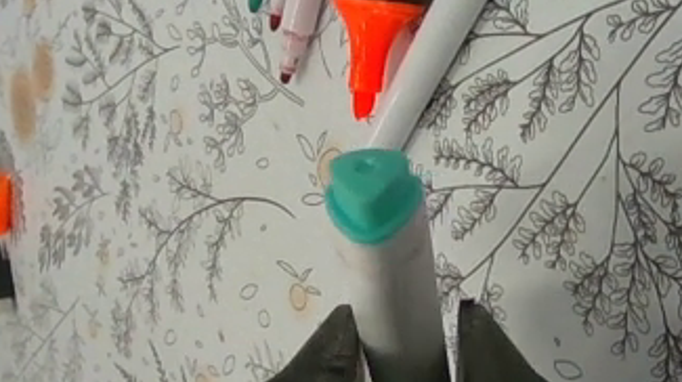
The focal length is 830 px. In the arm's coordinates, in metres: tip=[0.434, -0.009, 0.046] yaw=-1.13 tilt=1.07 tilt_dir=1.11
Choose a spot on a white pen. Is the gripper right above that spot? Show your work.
White pen: pixel (401, 292)
Going straight down, the gripper lands at: (535, 299)
Gap right in the image ~ 0.022 m (as if seen from straight overhead; perspective puts the point's pixel left of the landing spot)
Gap up in the image ~ 0.012 m
Image right, in the arm's axes = (cos(yaw), sin(yaw)) = (cos(-1.13), sin(-1.13)) = (0.427, -0.904)
Image up, in the arm's axes = (-sin(yaw), cos(yaw)) = (0.904, 0.427)
Move = gap right * image right + gap up * image up = 0.022 * (0.427, -0.904) + 0.012 * (0.904, 0.427) = (0.020, -0.015) m
Target = tip + move = (0.434, -0.009) + (0.020, -0.015) = (0.454, -0.024) m
Distance to move = sqrt(0.020**2 + (-0.015)**2) = 0.025 m
Lined up (within 0.02 m)? 0.025 >= 0.02, so no
